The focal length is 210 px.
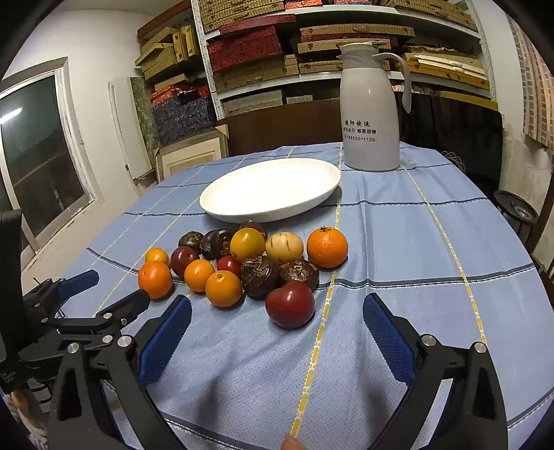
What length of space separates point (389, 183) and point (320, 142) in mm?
894

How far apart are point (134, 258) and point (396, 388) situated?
40.9 centimetres

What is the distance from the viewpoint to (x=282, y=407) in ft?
0.379

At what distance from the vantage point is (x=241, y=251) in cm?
21.5

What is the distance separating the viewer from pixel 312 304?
0.164 meters

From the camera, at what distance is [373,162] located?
41.2cm

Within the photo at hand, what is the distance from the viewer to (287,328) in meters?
0.174

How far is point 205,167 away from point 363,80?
0.580 metres

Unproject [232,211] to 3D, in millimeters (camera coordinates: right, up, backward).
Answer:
(-80, 43, -367)

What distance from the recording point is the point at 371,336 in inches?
5.85

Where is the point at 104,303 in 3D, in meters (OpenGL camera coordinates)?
(-0.265, -0.103, -0.232)

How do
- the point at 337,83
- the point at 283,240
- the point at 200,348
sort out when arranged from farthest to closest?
the point at 337,83 > the point at 283,240 > the point at 200,348

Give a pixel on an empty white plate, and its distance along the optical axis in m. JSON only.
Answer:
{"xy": [270, 189], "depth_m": 0.416}

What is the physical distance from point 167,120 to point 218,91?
0.537 m

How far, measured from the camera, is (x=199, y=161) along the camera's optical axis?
4.277 feet

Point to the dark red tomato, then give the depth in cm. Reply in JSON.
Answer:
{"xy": [290, 305], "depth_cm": 15.8}

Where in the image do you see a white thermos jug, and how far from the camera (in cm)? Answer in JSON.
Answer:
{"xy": [371, 111], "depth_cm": 35.0}

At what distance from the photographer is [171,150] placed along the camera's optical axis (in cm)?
131.7

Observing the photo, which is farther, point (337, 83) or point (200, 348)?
point (337, 83)

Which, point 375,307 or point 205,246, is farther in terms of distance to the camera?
point 205,246
